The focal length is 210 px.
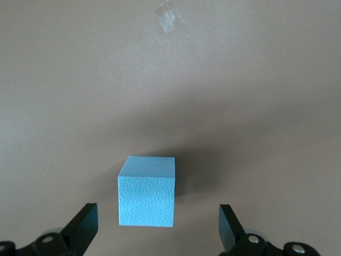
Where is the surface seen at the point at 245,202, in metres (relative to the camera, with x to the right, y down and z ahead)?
(0.104, 0.103, 0.290)

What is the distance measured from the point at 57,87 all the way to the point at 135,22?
0.122m

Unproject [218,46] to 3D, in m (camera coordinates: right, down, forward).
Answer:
(0.054, -0.098, 0.241)

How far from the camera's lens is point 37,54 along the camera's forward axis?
24.2 centimetres

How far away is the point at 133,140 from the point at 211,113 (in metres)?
0.106

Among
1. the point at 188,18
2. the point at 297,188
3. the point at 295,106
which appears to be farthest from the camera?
the point at 297,188

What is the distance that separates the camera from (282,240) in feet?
1.003

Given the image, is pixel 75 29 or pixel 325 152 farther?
pixel 325 152

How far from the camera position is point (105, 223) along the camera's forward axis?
0.977ft

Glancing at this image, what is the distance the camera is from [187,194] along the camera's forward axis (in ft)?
0.942

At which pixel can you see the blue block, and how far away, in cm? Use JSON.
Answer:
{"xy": [147, 198], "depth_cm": 22.0}

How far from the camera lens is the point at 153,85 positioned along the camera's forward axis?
0.825 feet

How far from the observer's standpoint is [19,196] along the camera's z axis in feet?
0.941

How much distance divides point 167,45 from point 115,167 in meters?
0.168

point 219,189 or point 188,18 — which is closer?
point 188,18

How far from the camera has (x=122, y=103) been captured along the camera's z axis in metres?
0.257

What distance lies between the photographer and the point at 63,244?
9.9cm
